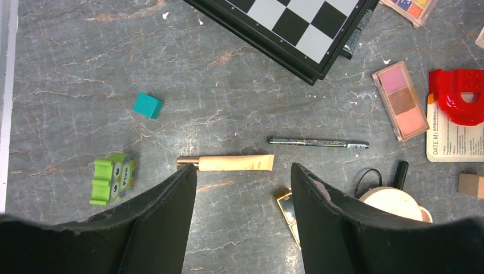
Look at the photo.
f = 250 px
> The multicolour palette at (392, 79) width? Give it in centimetres. Digits only.
4.7
> For the log: distance between the multicolour palette at (392, 79) and the cream tube at (247, 162)? Give it in centimetres. Digits only.
23.4
> The length of the multicolour palette at (392, 79) is what? Give it in centimetres. Digits only.
10.5
